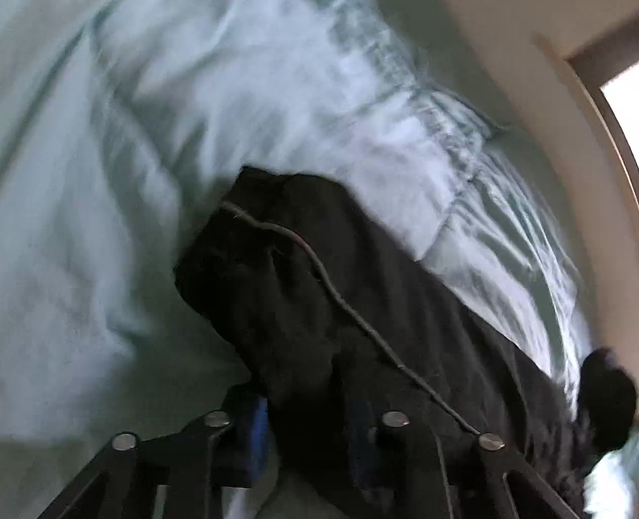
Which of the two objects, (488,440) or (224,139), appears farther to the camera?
(224,139)

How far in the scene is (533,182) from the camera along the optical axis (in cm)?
47.3

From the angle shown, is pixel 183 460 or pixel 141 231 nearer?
pixel 183 460

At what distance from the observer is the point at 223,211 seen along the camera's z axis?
0.447 feet

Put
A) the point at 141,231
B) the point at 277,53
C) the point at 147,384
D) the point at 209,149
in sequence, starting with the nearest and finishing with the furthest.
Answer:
the point at 147,384 → the point at 141,231 → the point at 209,149 → the point at 277,53

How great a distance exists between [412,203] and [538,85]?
1.416 ft

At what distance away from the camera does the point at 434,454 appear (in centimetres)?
6.1

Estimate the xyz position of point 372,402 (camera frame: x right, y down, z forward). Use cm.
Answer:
(1.6, 4.3, 8.6)

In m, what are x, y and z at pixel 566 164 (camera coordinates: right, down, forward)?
(0.481, -0.191, 0.448)

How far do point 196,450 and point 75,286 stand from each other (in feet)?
0.300

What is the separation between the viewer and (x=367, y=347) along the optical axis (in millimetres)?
136

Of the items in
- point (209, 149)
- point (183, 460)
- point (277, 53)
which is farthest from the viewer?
point (277, 53)

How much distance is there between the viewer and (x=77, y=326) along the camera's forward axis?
0.323 feet

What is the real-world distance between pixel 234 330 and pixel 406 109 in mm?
317

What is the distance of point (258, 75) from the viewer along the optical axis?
19.5cm

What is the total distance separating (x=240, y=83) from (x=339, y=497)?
0.244 m

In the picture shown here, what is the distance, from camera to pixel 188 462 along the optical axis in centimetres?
5.7

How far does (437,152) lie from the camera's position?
330 mm

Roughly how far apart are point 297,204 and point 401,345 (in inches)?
3.35

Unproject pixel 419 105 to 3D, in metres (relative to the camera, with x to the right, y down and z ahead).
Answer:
(0.126, -0.195, 0.345)

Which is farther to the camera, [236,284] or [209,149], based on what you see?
[209,149]

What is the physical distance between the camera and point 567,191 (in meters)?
0.476

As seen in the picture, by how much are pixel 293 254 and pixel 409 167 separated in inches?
8.04
